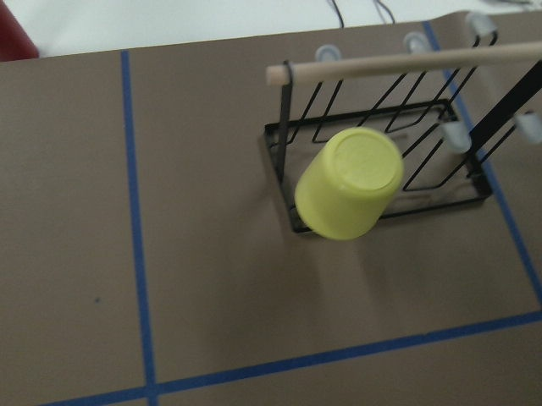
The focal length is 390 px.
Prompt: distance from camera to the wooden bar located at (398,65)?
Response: The camera is 0.281 m from the wooden bar located at (398,65).

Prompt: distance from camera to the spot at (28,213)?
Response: The camera is 0.417 m from the spot at (28,213).

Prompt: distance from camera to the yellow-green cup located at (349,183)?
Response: The camera is 0.268 m from the yellow-green cup located at (349,183).

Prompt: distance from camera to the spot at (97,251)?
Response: The camera is 0.406 m from the spot at (97,251).

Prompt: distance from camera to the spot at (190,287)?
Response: The camera is 0.397 m from the spot at (190,287).

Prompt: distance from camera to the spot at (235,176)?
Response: The camera is 0.441 m from the spot at (235,176).

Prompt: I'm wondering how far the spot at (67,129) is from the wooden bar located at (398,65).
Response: Roughly 0.369 m.

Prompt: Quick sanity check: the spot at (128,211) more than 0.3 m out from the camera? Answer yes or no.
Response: Yes.

